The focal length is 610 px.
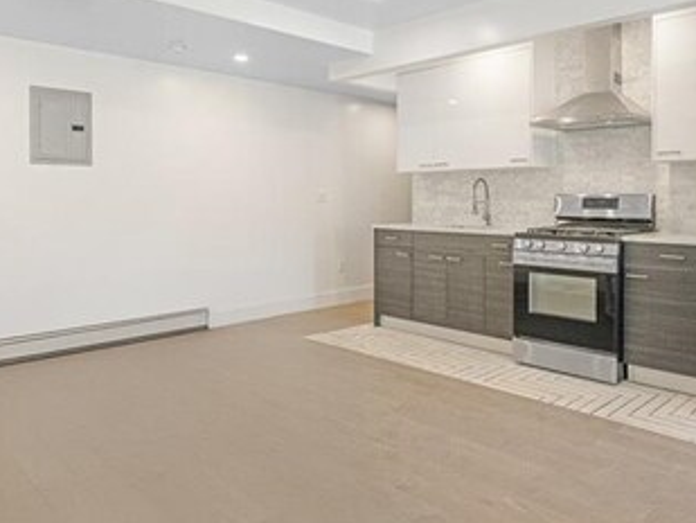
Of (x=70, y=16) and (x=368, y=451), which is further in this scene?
(x=70, y=16)

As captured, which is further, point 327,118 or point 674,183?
point 327,118

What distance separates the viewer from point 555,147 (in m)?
4.89

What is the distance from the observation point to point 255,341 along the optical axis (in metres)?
5.63

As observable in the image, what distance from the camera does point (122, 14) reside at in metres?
4.28

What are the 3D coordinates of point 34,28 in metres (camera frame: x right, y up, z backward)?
(-2.22, 1.72, -4.76)

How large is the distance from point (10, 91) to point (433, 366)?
3856 millimetres

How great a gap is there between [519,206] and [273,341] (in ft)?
8.13

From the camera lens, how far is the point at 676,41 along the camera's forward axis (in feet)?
11.9

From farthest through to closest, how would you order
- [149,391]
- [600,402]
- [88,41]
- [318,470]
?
[88,41]
[149,391]
[600,402]
[318,470]

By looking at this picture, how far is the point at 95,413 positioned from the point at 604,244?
130 inches

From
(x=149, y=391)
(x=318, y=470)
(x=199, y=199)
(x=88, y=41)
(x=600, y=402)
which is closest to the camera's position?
(x=318, y=470)

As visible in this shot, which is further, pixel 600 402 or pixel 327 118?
pixel 327 118

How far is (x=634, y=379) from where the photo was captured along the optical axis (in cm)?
392

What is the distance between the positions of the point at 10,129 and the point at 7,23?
2.72 ft

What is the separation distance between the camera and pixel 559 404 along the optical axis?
3623 millimetres

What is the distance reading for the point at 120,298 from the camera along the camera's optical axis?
5803mm

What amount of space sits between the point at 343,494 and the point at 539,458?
0.95m

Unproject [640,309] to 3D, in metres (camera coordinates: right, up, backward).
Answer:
(1.93, -0.32, -3.78)

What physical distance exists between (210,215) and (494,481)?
170 inches

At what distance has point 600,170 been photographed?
4616 mm

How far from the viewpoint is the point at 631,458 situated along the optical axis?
283 centimetres

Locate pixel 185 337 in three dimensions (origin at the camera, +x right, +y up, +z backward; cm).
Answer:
(-139, -65, -591)
